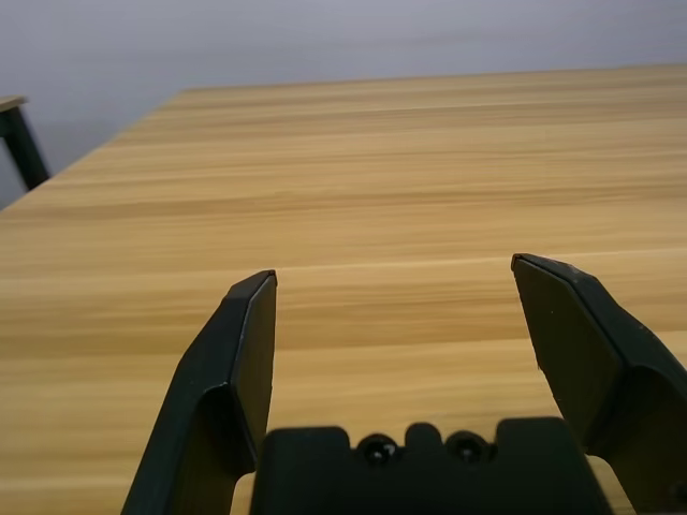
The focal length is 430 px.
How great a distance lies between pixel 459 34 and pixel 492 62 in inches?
3.19

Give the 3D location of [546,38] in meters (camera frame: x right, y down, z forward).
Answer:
(0.370, -0.406, 0.769)

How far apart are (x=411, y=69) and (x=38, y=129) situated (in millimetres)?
801

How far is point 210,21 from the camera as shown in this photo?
2.582ft

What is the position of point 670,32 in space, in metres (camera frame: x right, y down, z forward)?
(0.581, -0.406, 0.755)

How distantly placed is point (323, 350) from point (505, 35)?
77.1 centimetres

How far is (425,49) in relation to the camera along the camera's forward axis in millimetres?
790

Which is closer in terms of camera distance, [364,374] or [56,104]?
[364,374]

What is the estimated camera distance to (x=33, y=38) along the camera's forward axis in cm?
81.7

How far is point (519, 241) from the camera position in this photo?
0.328 meters

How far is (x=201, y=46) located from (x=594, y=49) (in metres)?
0.736

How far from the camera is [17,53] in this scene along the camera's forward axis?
2.735 ft

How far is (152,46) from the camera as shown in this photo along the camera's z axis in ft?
2.671

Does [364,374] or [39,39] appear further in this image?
[39,39]

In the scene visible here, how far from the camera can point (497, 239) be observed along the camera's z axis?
0.333m

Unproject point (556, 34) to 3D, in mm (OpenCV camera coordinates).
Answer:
(385, -410, 765)

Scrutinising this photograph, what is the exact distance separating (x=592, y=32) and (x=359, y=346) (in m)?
0.824

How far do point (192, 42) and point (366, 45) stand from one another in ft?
1.093

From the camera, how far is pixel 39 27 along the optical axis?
0.807 metres

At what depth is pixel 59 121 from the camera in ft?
2.943
